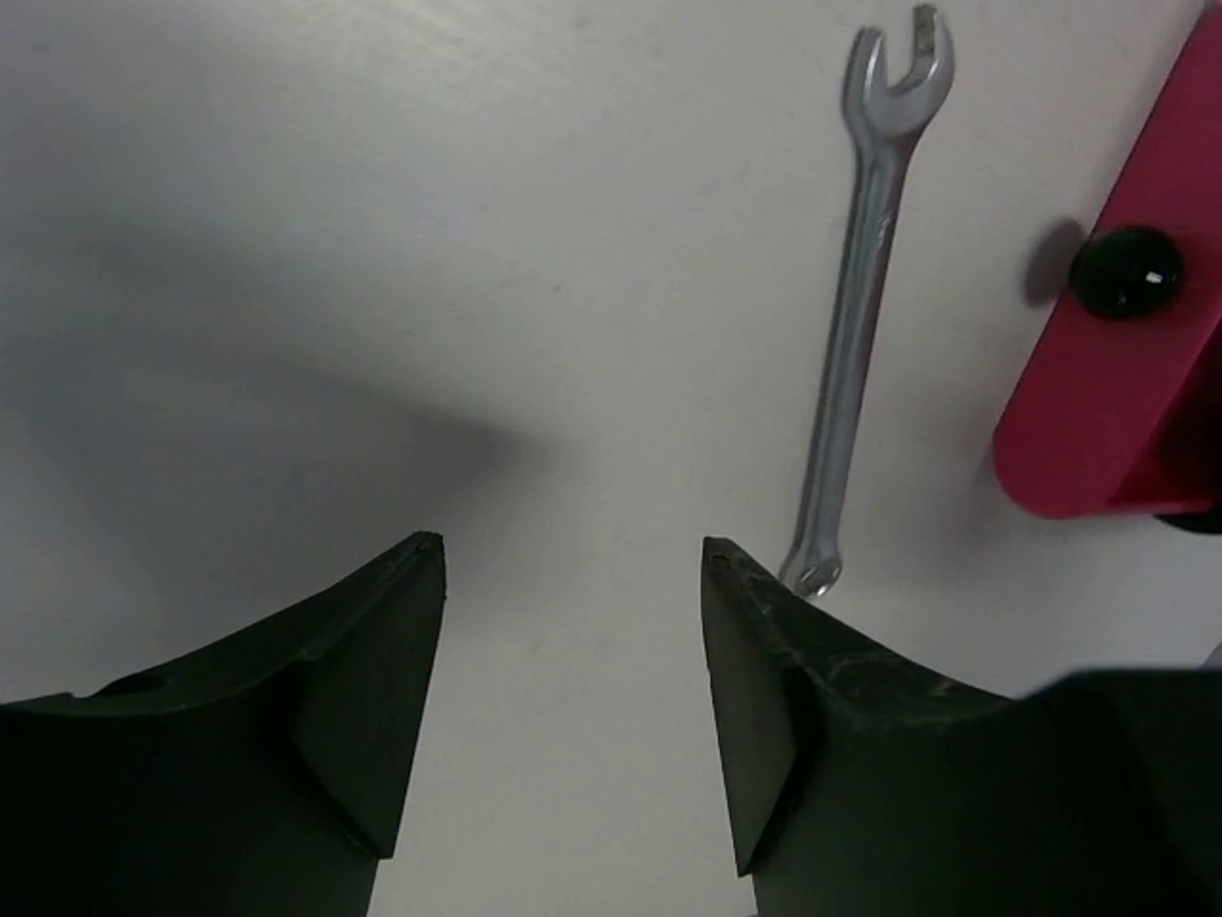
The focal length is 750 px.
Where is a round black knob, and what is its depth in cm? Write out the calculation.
Location: (1127, 272)
Opposite edges: (1126, 228), (1126, 318)
Span in pixels = 318 - 228 = 90 px
Physical span ~ 2.8 cm
Distance = focal length * physical span / span in pixels = 750 * 2.8 / 90 = 23.3 cm
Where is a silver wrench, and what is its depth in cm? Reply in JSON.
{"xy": [888, 119], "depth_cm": 19.4}
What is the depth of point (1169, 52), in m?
0.23
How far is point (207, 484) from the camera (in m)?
0.16
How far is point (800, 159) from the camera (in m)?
0.19
